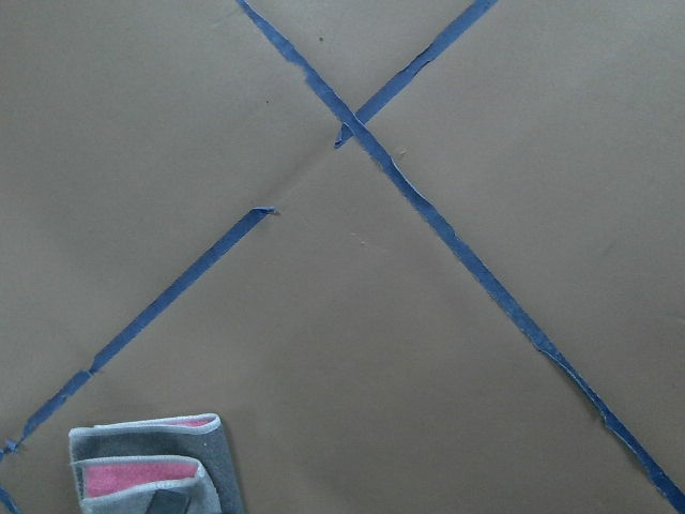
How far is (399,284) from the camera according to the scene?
336 mm

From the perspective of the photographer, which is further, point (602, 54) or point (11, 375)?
point (11, 375)

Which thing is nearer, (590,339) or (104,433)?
(590,339)

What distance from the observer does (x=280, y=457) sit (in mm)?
357

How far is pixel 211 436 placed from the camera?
13.98 inches

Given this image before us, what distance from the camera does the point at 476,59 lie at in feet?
1.050

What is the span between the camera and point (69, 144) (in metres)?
0.367

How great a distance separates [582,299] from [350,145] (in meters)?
0.182

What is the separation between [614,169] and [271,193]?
224mm

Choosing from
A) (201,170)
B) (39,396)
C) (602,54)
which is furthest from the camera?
(39,396)

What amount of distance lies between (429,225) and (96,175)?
0.245 meters

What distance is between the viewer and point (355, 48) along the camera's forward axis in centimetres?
33.1

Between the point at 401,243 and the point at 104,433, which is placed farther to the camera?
the point at 104,433

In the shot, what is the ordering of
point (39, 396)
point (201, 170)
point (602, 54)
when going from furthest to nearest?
point (39, 396)
point (201, 170)
point (602, 54)

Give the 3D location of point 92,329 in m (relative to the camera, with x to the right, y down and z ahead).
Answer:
(-0.190, 0.056, 0.374)

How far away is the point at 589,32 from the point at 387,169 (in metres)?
0.151

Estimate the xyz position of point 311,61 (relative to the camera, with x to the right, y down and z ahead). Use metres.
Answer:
(-0.022, -0.132, 0.336)

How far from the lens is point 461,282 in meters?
0.329

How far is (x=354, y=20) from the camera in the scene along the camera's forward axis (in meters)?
0.331

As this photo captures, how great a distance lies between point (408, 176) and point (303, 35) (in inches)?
4.70

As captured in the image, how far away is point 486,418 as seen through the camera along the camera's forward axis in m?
0.332

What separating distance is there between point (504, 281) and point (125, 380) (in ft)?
0.934

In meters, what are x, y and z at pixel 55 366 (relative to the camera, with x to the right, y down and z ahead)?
(-0.222, 0.086, 0.380)
